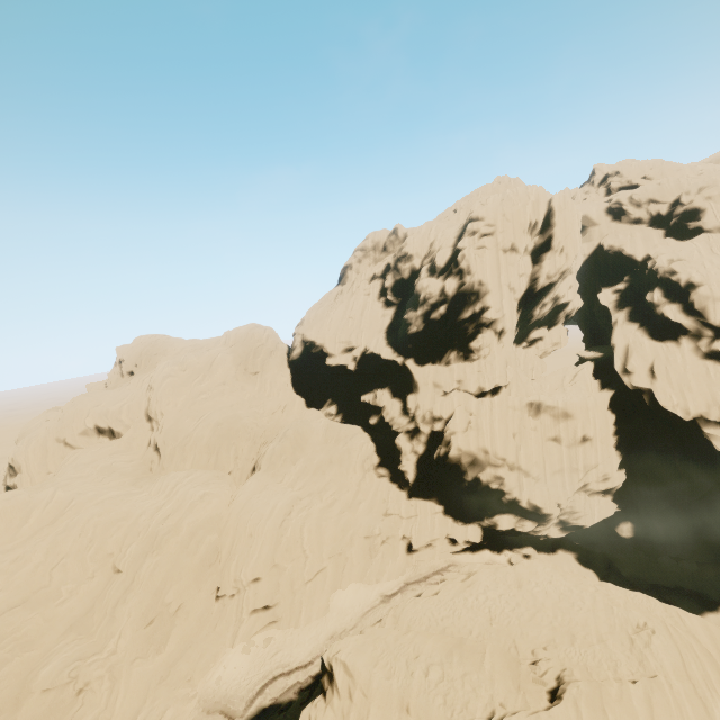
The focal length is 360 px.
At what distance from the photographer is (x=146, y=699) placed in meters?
26.3

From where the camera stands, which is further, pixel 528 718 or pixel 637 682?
pixel 637 682

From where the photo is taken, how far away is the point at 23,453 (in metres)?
45.4

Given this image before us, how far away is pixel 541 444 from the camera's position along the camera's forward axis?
38.3 meters

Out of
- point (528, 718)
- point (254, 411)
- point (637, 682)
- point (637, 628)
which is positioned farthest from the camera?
point (254, 411)

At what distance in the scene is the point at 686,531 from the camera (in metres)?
33.9

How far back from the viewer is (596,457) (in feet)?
121

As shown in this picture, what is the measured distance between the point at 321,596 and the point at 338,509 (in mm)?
8150

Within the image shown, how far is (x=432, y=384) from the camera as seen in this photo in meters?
42.1

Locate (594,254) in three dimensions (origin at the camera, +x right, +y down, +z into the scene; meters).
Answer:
(34.17, -15.32, 52.44)

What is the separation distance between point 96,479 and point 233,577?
19574 mm

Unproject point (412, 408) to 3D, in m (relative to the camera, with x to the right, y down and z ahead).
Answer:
(6.09, 5.70, 41.91)

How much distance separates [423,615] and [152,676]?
69.0 feet

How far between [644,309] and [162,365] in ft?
204

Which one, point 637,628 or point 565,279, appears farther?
point 565,279

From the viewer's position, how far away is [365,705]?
15.9 m

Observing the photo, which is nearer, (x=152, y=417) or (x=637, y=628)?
(x=637, y=628)

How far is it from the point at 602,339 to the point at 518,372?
17.1m

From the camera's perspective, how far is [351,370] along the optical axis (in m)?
52.1

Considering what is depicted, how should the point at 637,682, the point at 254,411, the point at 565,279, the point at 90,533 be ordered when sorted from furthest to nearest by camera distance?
the point at 254,411, the point at 565,279, the point at 90,533, the point at 637,682

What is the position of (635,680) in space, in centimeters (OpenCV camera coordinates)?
(1312, 1527, 1717)

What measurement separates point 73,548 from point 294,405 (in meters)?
31.0

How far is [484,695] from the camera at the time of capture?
50.8ft
